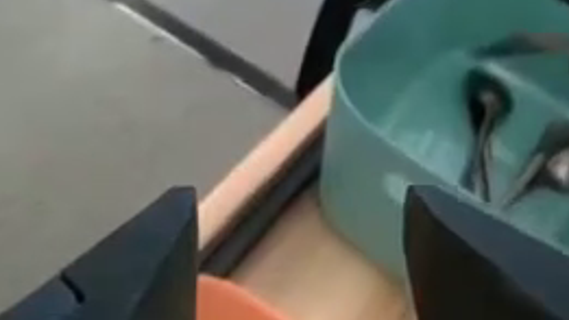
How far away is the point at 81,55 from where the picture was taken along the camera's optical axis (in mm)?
1594

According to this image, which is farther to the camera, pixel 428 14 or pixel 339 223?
pixel 428 14

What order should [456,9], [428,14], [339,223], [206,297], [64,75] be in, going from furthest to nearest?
[64,75]
[456,9]
[428,14]
[339,223]
[206,297]

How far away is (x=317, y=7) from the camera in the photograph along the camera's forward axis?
6.186 ft

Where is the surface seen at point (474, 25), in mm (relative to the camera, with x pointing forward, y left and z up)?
(576, -153, 110)

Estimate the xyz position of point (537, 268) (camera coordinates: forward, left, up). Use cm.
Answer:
(8.0, -2.7, -1.2)

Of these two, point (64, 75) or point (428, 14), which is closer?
point (428, 14)

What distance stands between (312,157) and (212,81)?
1.181 m

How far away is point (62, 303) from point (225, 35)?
1.706 m

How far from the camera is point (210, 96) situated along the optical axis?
1.599 metres

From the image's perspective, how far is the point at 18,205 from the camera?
131.8 cm

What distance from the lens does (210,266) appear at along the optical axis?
0.414 m

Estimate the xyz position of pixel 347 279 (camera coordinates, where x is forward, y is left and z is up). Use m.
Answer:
(0.449, -0.038, -0.073)

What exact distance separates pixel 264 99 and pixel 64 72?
45.9 centimetres

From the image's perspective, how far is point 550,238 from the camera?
1.637 ft

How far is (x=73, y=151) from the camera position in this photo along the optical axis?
4.669 ft

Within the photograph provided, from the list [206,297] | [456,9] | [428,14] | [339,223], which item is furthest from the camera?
[456,9]

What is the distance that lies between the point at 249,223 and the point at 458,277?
0.353m

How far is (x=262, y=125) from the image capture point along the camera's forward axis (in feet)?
5.190

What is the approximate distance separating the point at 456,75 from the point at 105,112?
1063 millimetres

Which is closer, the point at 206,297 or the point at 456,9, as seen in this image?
the point at 206,297

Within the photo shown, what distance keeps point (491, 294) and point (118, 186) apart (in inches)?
53.65

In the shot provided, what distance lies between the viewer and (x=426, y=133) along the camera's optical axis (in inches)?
21.26
